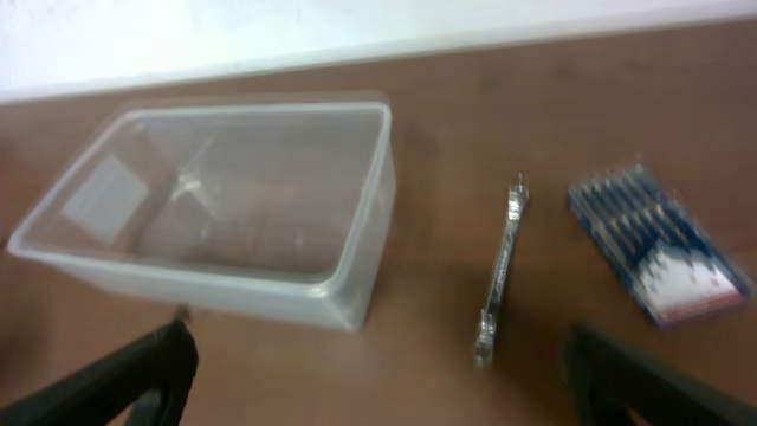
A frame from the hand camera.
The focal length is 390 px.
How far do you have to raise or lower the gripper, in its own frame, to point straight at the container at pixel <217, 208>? down 4.3 in
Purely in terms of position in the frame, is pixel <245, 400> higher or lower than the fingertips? lower
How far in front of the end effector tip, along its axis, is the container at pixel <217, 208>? 12.8 in
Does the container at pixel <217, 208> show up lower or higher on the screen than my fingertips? higher
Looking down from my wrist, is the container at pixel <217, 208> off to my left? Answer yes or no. yes
